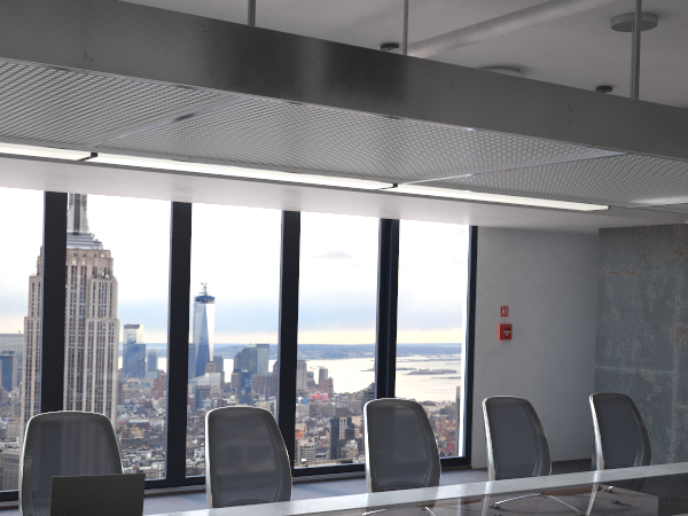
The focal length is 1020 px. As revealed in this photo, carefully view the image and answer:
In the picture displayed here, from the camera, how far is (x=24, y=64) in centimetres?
260

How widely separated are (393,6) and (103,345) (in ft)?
13.6

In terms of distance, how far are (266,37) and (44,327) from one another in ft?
19.1

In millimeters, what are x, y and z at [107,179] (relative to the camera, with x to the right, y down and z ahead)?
(-1662, -552, 7084)

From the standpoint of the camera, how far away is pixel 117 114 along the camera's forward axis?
3.28m

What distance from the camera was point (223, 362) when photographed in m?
9.11

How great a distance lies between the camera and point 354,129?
3.50 metres

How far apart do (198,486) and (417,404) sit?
3576 millimetres

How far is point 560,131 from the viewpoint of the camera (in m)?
3.58

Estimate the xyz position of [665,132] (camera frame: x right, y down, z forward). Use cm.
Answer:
(119, -46, 390)

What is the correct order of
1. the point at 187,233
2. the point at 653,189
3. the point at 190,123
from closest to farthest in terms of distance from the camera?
the point at 190,123 → the point at 653,189 → the point at 187,233

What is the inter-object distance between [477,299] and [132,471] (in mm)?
4161

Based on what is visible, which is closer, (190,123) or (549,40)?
(190,123)

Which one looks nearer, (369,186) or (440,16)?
(440,16)

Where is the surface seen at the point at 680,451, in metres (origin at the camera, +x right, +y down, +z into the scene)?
(3.15, 1.82, 9.69)

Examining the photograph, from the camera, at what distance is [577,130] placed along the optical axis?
363cm

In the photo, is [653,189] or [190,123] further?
[653,189]

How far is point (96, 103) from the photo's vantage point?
311cm

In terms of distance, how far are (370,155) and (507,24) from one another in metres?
1.55

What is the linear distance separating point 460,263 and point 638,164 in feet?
21.3

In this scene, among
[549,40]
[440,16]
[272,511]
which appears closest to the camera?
[272,511]

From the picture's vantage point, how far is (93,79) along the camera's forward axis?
277 centimetres

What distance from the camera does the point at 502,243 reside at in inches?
434
